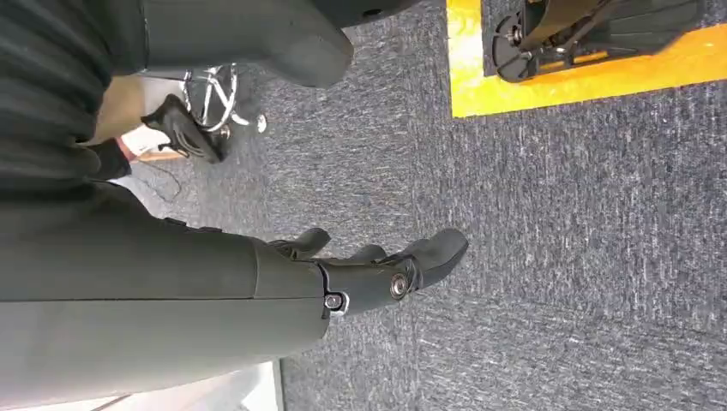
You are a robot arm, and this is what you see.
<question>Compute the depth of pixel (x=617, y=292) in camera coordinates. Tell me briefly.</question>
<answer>Looks like 492 mm.</answer>
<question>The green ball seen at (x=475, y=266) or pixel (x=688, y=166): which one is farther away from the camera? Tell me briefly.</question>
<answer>I can't find the green ball in this picture.</answer>
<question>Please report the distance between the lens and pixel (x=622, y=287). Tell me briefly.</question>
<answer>Maybe 487 mm.</answer>
